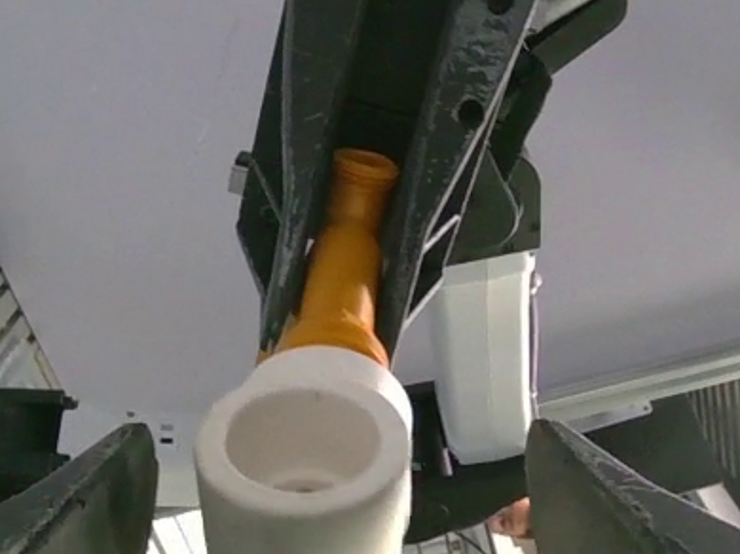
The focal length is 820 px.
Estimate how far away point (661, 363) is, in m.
0.854
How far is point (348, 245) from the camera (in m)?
0.220
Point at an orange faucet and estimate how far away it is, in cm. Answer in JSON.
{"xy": [334, 319], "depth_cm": 19.1}
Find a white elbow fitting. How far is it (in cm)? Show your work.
Position in the image: (300, 452)
Edges: (200, 493), (408, 493)
Size in the image = 408 - 200 = 208 px
Physical size ≈ 3.6 cm
Distance = focal length × physical size / size in the image = 820 × 3.6 / 208 = 14.2 cm
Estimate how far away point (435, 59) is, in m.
0.236
